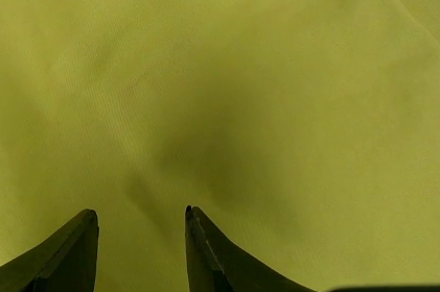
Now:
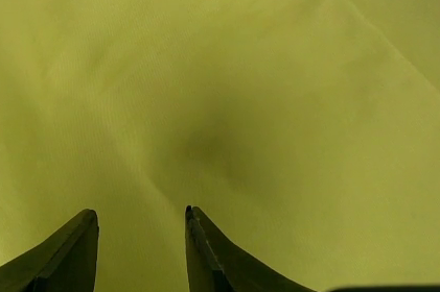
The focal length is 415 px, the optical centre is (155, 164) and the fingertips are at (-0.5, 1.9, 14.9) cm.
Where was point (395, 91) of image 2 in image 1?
out of view
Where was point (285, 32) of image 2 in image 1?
[319, 28]
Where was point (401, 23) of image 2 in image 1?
out of view
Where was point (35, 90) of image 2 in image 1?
[35, 86]
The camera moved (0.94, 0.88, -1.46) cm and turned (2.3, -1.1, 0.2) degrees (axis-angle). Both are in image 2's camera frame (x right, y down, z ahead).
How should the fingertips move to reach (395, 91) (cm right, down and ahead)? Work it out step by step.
Match in image 1: out of view, so can't triangulate
Depth ~ 14.4 cm
Right of the camera = (x - centre x) * depth / focal length = (395 - 155) * 14.4 / 415 = 8.3 cm
Down from the camera = (y - centre y) * depth / focal length = (91 - 164) * 14.4 / 415 = -2.5 cm
Offset = (right, down, depth) - fingertips = (8.3, -2.5, 14.4) - (-0.5, 1.9, 14.9) = (8.8, -4.4, -0.5) cm
Would closing now pinch that exact spot? no
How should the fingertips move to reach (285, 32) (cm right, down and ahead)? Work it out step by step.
Match in image 1: (319, 28)
Lens distortion: small
With the camera's turn undone = (319, 28) rotated by (-2.3, 1.1, -0.2) degrees = (326, 45)
Parallax in x = 326 - 285 = 41 px
Pixels from centre = 326 - 155 = 171 px
Depth = (focal length * move right - pixels from centre * move ahead) / parallax = (415 * 0.94 - 171 * (-1.46)) / 41 = (390.1 - (-249.66)) / 41 = 639.76 / 41 = 15.6 cm
Right of the camera = (x - centre x) * depth / focal length = (285 - 155) * 15.6 / 415 = 4.9 cm
Down from the camera = (y - centre y) * depth / focal length = (32 - 164) * 15.6 / 415 = -5.0 cm
Offset = (right, down, depth) - fingertips = (4.9, -5.0, 15.6) - (-0.5, 1.9, 14.9) = (5.4, -6.9, 0.7) cm
Would closing now pinch that exact spot? no
